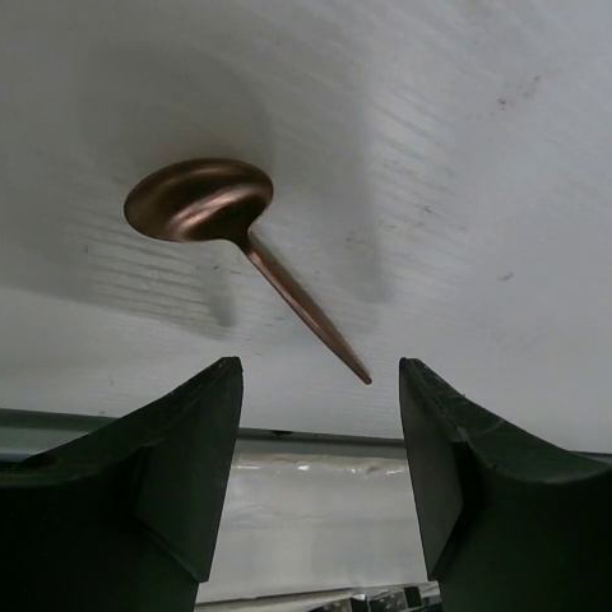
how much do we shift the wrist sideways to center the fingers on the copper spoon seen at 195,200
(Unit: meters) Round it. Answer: Left by 0.02 m
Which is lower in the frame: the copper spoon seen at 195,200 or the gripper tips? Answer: The gripper tips
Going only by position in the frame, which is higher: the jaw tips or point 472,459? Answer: The jaw tips
